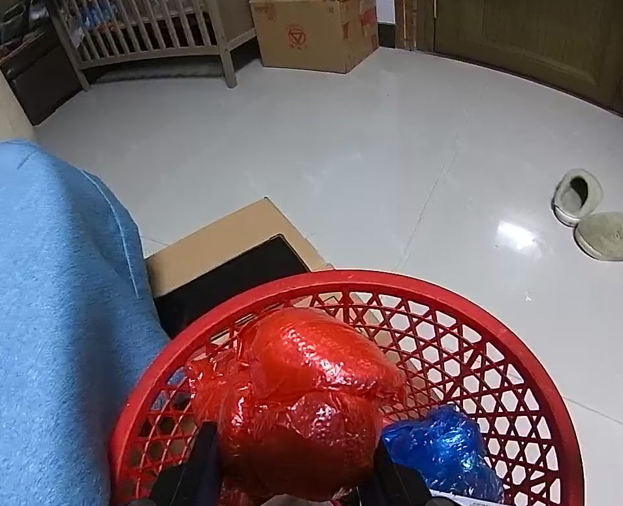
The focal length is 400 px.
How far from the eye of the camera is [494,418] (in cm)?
20.9

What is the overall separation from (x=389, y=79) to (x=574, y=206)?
0.99 meters

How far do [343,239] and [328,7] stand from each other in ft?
3.73

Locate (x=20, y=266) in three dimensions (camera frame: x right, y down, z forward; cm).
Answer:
(-18.2, 0.0, 20.6)

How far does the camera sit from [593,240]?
0.92 metres

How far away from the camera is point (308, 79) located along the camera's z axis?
172.3 cm

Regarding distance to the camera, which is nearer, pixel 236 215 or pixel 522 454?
pixel 522 454

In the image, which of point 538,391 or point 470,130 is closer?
point 538,391

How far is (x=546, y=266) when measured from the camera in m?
0.92

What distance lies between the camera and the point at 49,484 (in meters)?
0.12

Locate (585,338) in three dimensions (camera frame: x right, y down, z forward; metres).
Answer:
(0.649, 0.165, 0.772)

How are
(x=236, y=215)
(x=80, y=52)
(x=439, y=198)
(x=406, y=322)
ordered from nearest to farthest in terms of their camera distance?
(x=406, y=322), (x=236, y=215), (x=439, y=198), (x=80, y=52)

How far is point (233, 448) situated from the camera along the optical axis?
0.09m

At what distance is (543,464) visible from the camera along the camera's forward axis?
166 mm

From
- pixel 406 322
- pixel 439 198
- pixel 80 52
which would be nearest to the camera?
pixel 406 322

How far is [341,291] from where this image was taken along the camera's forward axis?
234 mm

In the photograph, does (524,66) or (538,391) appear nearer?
(538,391)

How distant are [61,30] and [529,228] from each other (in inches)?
103.35

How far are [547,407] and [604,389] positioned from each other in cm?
76.2

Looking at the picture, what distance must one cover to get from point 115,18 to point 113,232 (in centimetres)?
204.8

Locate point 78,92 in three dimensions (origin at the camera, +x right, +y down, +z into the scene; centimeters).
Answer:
(-151.1, -116.6, 223.7)

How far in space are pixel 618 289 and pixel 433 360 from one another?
96.1cm

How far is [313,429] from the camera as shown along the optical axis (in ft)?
0.29
